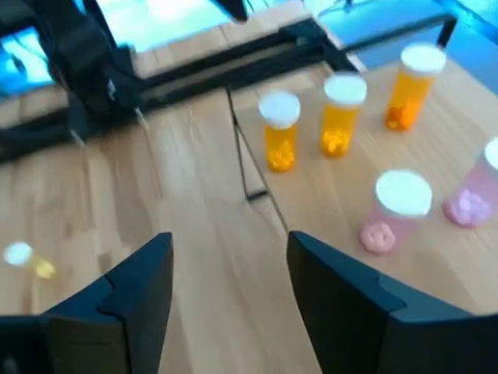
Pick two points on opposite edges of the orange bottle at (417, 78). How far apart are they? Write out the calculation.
Real size ≈ 6.5 cm
Edges: (405, 130), (427, 43)
Size in the image = √((427 - 405)² + (130 - 43)²) = 90 px
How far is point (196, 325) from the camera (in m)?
0.359
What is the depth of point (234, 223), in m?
0.416
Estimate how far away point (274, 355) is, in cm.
33.0
